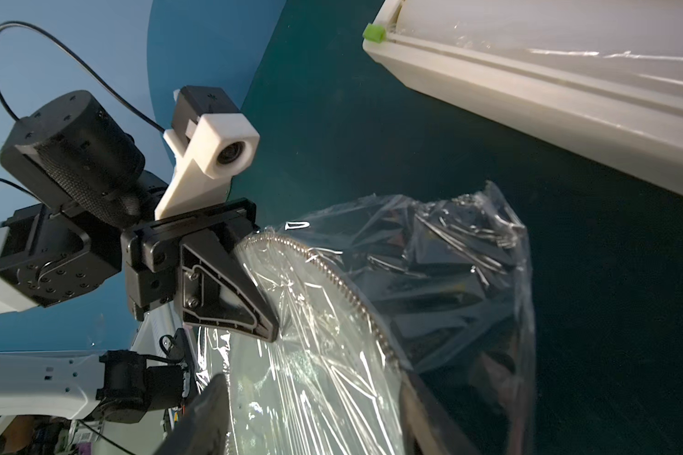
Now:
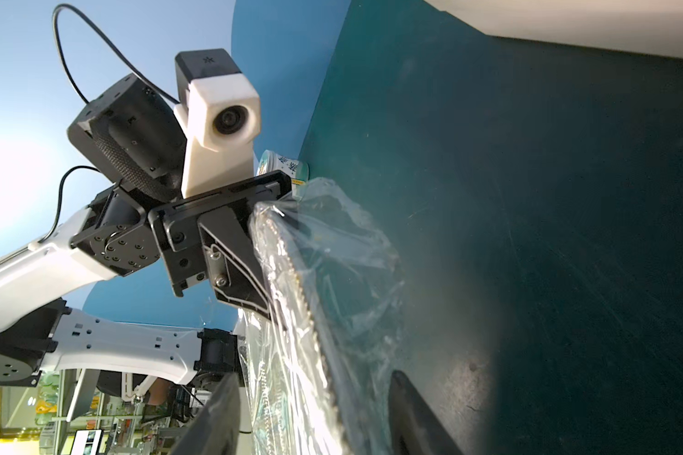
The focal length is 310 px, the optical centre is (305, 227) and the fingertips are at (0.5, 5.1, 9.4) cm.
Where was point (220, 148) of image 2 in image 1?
[217, 176]
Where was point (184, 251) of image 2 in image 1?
[160, 272]
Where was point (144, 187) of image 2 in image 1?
[97, 211]
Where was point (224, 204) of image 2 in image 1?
[205, 227]
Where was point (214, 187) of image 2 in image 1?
[187, 210]
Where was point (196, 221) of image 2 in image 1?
[178, 242]
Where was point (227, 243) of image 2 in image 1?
[215, 264]
